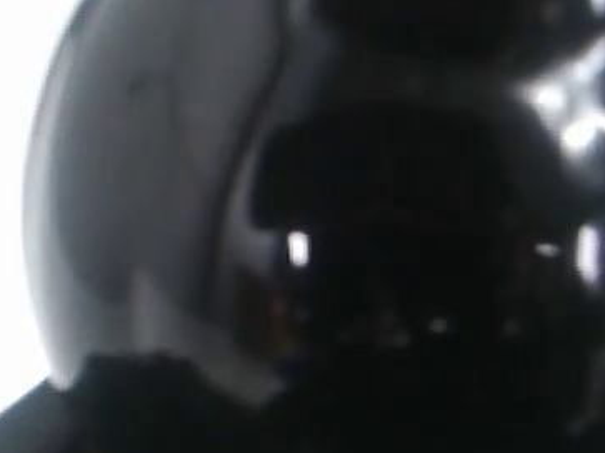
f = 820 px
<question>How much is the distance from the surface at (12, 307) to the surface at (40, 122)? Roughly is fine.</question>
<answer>~12 cm</answer>
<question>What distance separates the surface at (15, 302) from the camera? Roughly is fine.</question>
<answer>~29 cm</answer>
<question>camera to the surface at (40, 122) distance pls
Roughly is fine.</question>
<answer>~38 cm</answer>
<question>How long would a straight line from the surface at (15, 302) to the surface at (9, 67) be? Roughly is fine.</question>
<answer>~18 cm</answer>
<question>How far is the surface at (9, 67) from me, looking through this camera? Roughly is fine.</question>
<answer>~42 cm</answer>
